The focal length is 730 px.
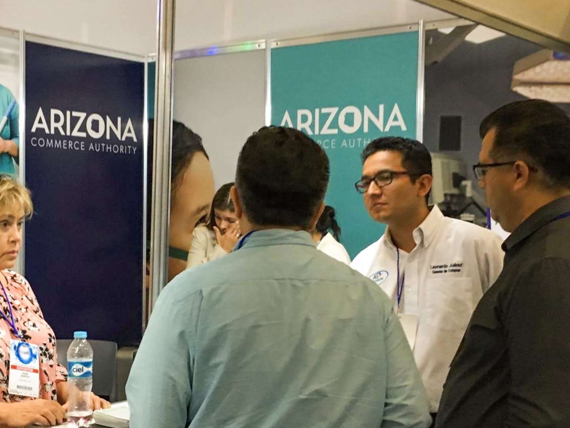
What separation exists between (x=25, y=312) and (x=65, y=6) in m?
4.02

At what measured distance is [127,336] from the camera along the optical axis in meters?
5.73

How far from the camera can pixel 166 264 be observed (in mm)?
2056

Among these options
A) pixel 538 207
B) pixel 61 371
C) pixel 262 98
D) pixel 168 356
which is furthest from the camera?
pixel 262 98

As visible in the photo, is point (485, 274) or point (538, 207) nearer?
point (538, 207)

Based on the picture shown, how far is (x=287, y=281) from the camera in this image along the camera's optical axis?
1277 mm

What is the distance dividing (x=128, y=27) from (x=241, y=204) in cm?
490

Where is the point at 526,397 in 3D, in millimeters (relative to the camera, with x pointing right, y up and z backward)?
(461, -351, -1407)

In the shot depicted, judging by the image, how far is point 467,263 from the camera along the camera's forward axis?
2242 millimetres

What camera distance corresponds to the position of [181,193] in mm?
5314

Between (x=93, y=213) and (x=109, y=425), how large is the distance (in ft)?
12.2

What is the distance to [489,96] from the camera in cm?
448

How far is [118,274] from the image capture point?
5.62 m

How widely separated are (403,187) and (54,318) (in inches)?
141

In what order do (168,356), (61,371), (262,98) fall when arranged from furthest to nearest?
1. (262,98)
2. (61,371)
3. (168,356)

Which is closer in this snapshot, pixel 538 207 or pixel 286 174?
pixel 286 174

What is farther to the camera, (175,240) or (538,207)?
(175,240)

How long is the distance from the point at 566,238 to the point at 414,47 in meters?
3.17

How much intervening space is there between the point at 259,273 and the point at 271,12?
440 centimetres

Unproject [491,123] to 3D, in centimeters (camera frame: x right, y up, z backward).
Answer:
(48, 21, -171)

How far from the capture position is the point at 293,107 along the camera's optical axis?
4.82 meters

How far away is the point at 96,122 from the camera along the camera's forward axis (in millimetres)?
5375

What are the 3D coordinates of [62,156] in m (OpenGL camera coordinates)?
(-1.58, 0.41, -5.15)
